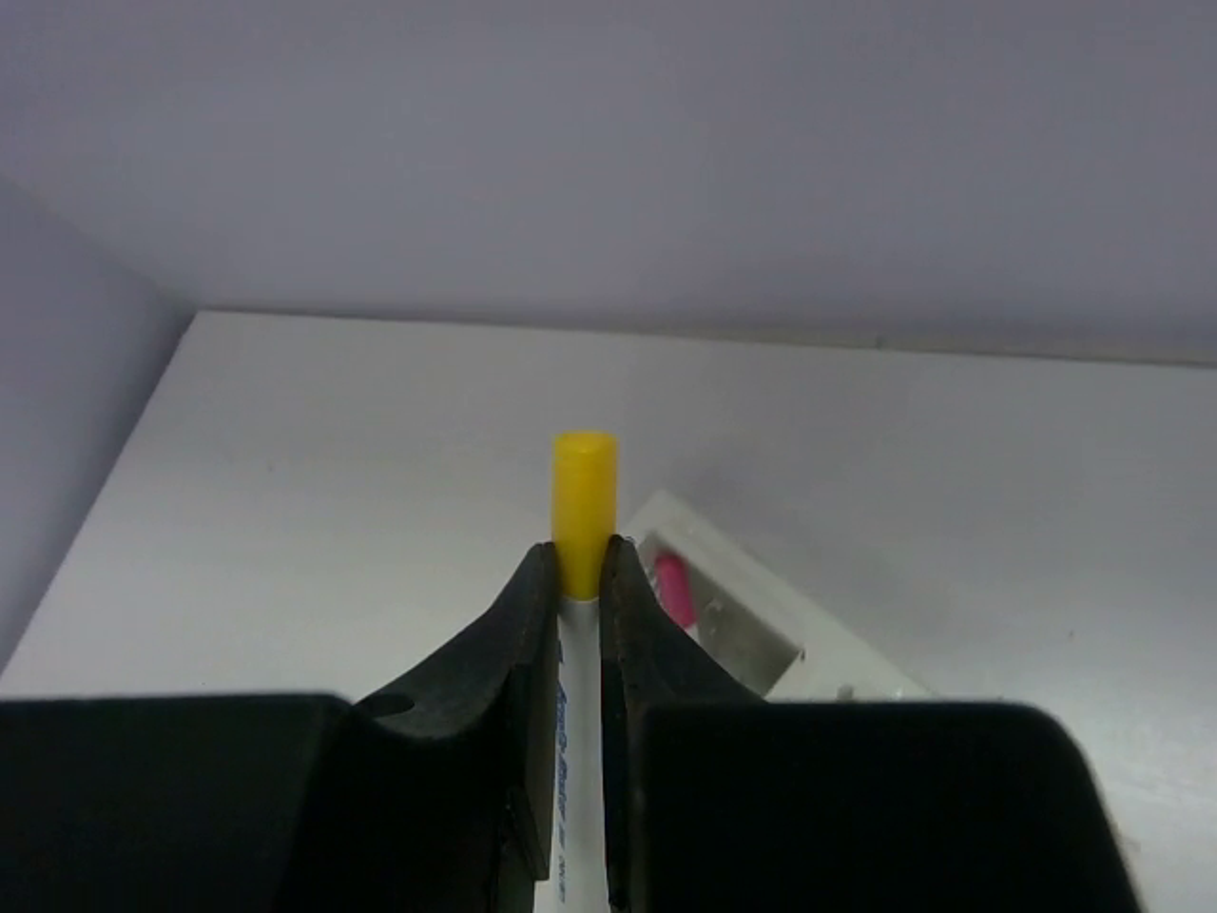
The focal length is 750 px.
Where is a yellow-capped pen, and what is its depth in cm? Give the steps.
Position in the image: (584, 455)
Endpoints: (551, 515), (614, 517)
Span in pixels = √((614 − 551)² + (517 − 515)²) = 63 px
Physical span ≈ 1.2 cm
Distance from the camera = focal length × physical span ÷ span in pixels = 750 × 1.2 ÷ 63 = 14.3 cm
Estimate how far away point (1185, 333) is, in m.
0.362
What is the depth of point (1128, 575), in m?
0.341
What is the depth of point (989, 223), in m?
0.337
